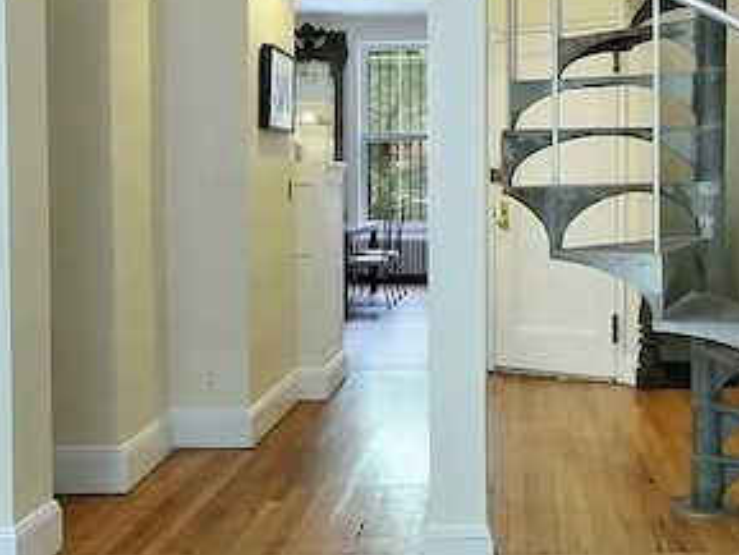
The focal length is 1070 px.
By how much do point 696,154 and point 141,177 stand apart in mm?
2136

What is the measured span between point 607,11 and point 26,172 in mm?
3743

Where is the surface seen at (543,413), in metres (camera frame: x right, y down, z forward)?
(0.87, 0.68, 5.34)

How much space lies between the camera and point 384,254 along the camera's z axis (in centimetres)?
1076

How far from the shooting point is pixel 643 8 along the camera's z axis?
4235 millimetres

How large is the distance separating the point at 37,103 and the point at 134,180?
0.95 metres

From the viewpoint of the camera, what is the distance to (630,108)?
5834 millimetres

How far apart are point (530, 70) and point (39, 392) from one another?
3796 millimetres

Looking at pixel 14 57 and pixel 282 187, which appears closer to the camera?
pixel 14 57

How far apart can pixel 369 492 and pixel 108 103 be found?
5.57ft

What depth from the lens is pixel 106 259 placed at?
4.00m

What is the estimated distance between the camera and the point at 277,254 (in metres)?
5.09

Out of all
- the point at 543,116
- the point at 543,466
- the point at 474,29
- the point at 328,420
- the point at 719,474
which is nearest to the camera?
the point at 474,29

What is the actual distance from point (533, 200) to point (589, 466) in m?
1.30

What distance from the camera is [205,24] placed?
452cm

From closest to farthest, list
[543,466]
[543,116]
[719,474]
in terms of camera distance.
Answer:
1. [719,474]
2. [543,466]
3. [543,116]

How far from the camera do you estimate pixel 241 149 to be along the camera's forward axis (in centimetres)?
455

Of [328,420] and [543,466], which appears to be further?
[328,420]

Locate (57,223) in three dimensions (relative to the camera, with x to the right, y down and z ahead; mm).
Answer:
(-1127, -199, 4008)

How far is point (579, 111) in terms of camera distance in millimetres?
6143

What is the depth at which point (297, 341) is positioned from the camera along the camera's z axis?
5.65m

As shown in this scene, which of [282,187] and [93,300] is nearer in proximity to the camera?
[93,300]

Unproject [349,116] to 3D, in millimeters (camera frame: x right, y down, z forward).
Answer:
(-214, -1768, 11713)
